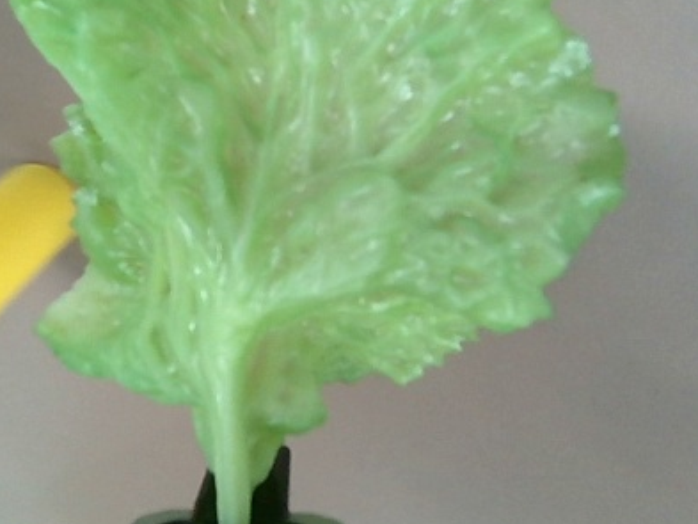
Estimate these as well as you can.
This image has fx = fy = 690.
depth to the surface at 130,41 (inches)	4.2
the surface at 483,190 depth value (inches)	4.9
the surface at 517,48 observed depth (inches)	4.7
distance between the surface at 691,478 and the surface at 517,48 (inches)	14.0
